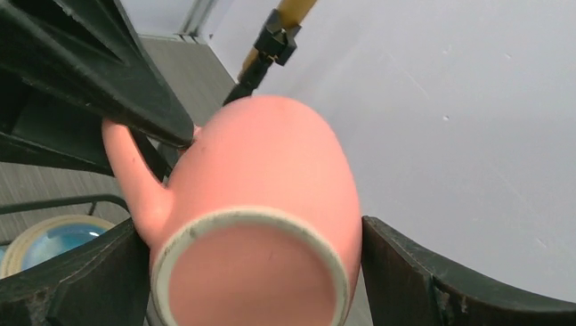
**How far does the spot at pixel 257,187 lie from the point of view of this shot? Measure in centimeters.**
Looks like 10.6 centimeters.

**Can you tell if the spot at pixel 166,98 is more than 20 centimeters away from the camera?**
No

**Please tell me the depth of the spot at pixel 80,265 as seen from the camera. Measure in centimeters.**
Its depth is about 8.7 centimeters.

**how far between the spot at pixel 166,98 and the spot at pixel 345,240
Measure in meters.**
Approximately 0.088 meters.

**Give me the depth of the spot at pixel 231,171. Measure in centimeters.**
Close to 11.2 centimeters.

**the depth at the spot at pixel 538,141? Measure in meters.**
Estimated at 0.483 meters.

